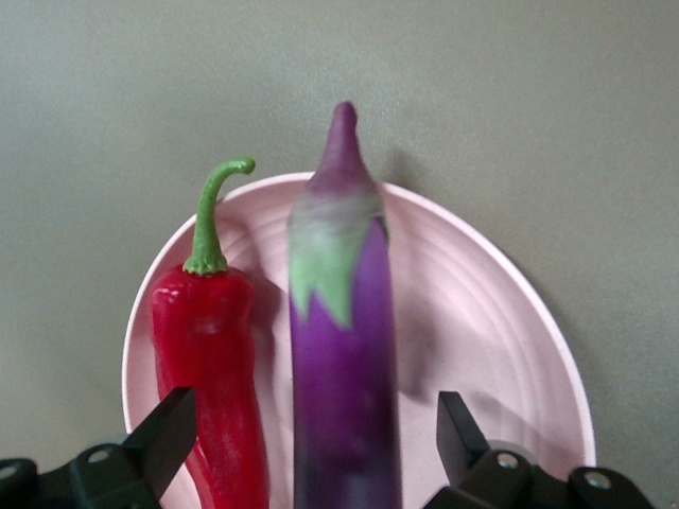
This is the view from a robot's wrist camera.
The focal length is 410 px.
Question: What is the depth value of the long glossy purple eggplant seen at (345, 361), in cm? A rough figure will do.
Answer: 13 cm

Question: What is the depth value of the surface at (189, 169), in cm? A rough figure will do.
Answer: 21 cm

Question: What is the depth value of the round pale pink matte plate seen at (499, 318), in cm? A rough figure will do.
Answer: 15 cm

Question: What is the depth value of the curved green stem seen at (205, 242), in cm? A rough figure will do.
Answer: 17 cm

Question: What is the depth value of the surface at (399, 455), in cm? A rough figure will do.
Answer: 14 cm

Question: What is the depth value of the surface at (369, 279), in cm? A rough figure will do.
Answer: 13 cm

